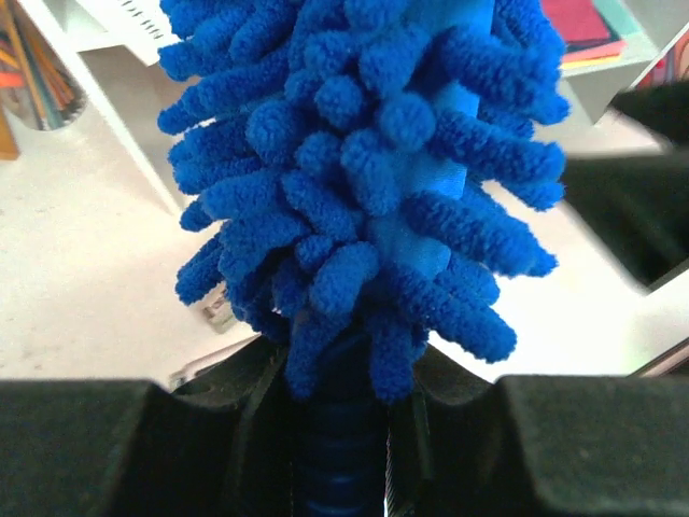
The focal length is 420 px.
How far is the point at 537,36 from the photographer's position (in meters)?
0.083

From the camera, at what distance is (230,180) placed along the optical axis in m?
0.084

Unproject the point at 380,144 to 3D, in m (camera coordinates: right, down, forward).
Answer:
(0.006, -0.020, 0.075)

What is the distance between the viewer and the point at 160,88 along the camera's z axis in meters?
0.550

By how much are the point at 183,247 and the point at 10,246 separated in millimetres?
195

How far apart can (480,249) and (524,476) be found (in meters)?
0.042

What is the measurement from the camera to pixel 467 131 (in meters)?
0.074

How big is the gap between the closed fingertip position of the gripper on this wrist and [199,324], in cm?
34.5

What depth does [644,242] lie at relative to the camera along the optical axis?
18.8 cm

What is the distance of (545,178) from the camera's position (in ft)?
0.232

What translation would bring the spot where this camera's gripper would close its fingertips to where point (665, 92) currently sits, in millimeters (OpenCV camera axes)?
(190, -115, 96)

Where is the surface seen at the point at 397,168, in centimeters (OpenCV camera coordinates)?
(1.0, -1.6, 7.8)

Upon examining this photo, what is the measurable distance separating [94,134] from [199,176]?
1.765 feet

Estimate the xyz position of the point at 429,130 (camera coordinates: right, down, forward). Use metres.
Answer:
(0.015, -0.022, 0.074)

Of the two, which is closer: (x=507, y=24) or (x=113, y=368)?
(x=507, y=24)

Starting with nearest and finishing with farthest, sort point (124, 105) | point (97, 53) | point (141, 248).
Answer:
point (97, 53), point (124, 105), point (141, 248)

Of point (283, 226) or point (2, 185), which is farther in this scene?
point (2, 185)

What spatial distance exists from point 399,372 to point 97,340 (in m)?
0.454

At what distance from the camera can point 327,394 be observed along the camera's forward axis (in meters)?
0.093

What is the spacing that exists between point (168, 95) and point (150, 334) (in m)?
0.309

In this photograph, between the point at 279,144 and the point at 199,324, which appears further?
the point at 199,324

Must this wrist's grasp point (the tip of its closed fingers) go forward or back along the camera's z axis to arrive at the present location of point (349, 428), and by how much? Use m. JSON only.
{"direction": "back", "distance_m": 0.054}

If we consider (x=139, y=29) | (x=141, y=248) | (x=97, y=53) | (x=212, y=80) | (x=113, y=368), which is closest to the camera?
(x=212, y=80)

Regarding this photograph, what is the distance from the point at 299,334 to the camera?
0.091 meters

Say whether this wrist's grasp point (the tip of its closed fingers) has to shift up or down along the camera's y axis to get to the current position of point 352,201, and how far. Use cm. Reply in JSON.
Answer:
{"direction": "up", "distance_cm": 2.9}

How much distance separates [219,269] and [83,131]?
21.78 inches

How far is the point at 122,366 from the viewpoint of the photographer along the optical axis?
0.433 metres
